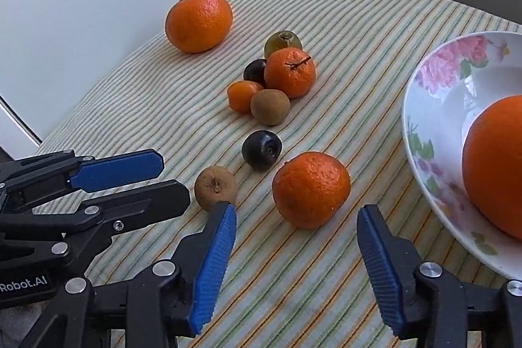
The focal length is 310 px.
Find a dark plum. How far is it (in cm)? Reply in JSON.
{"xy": [261, 150], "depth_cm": 17.8}
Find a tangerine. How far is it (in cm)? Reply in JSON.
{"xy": [311, 189], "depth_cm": 13.5}
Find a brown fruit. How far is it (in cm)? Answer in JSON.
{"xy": [215, 188], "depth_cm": 16.3}
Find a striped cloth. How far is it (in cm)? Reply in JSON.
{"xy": [341, 341], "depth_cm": 11.5}
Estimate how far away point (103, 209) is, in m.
0.109
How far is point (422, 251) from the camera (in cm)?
13.4
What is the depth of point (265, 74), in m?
0.226
